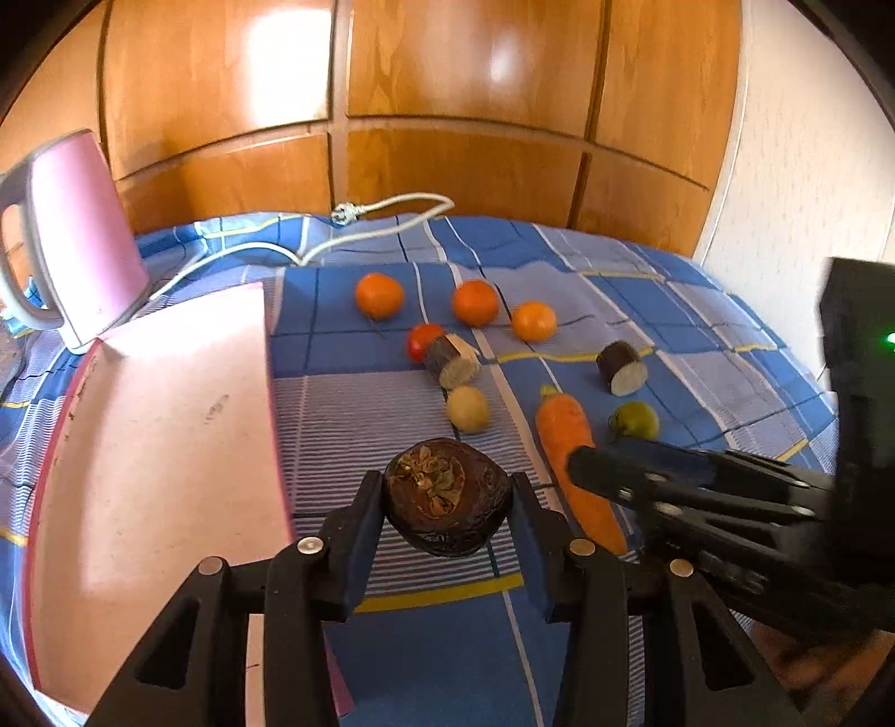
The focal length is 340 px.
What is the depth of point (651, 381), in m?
0.253
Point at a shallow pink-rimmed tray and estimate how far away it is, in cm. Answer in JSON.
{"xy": [160, 473], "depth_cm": 14.9}
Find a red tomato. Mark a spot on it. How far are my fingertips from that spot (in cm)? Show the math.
Where the fingertips would meet: at (443, 479), depth ≈ 13.1 cm
Red tomato: at (424, 334), depth ≈ 23.3 cm
Forward = object depth - fingertip depth = 23.3 - 13.1 = 10.2 cm
Right of the fingertips ≈ -1.3 cm
Down from the fingertips ≈ -7.3 cm
Total distance = √(forward² + right² + down²) = √(10.2² + (-1.3)² + (-7.3)²) = 12.6 cm
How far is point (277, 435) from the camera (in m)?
0.185
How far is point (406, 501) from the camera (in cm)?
10.3
